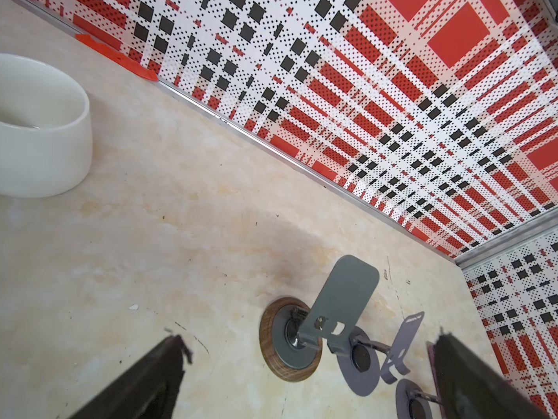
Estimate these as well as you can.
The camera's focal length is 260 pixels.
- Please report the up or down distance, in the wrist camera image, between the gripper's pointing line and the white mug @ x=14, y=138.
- up: 4 cm
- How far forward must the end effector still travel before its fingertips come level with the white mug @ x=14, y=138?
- 14 cm
